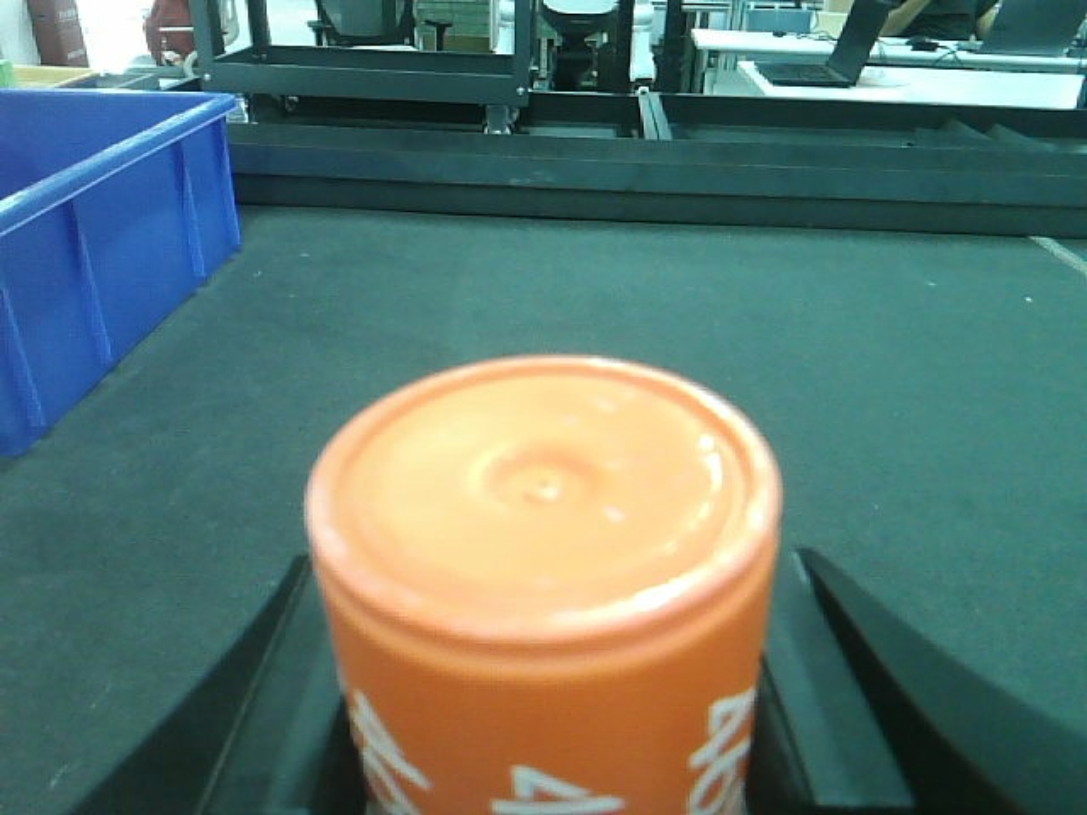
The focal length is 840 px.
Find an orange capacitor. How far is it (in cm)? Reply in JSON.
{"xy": [546, 510], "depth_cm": 8.1}
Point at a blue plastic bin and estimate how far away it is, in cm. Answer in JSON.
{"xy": [94, 238], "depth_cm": 67.7}
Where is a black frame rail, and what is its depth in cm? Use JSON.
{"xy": [680, 160], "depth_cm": 109.1}
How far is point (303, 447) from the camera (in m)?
0.628
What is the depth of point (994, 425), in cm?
66.7
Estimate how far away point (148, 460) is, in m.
0.608
